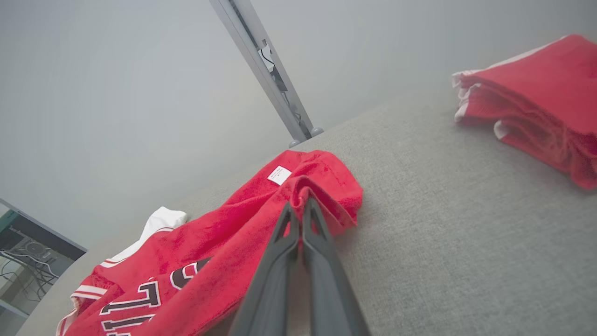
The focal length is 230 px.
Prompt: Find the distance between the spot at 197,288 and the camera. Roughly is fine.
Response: 130 millimeters.

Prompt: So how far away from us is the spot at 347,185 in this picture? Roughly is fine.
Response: 231 millimeters.

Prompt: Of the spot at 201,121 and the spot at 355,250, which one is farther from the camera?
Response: The spot at 201,121.

